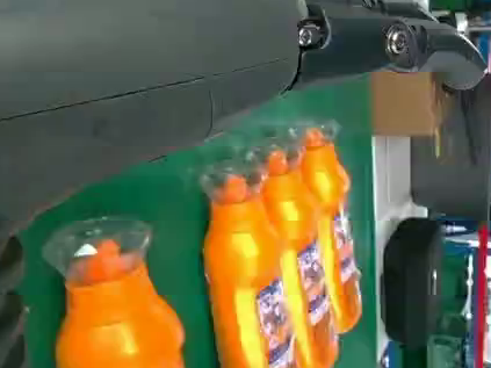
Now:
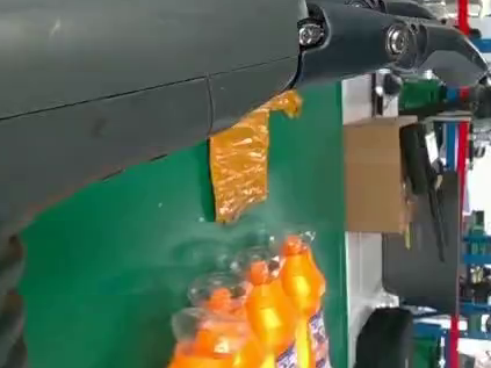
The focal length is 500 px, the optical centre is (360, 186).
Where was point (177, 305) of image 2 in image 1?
[189, 193]
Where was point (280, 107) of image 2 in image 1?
out of view
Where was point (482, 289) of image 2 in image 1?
out of view
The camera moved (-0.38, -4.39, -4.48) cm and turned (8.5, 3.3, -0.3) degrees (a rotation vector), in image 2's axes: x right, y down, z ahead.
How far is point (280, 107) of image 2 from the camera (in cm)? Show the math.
Same point in image 1: out of view, so can't triangulate
Depth by eye ≈ 67.3 cm
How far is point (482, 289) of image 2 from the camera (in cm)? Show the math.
Same point in image 1: out of view, so can't triangulate
Depth by eye ≈ 414.2 cm
